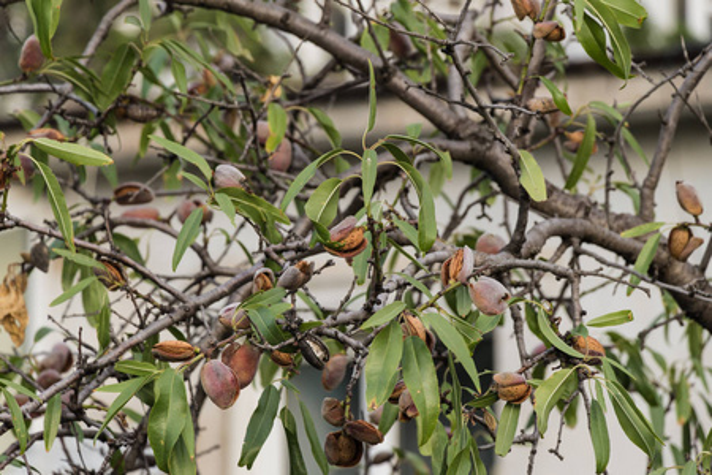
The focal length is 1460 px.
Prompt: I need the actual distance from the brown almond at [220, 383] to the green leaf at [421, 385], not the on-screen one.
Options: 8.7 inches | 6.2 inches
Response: 6.2 inches

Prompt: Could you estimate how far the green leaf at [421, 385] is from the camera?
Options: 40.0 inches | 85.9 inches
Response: 40.0 inches

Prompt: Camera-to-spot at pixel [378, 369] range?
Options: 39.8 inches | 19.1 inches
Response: 39.8 inches

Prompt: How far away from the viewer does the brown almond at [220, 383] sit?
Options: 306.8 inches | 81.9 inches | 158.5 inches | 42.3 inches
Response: 42.3 inches

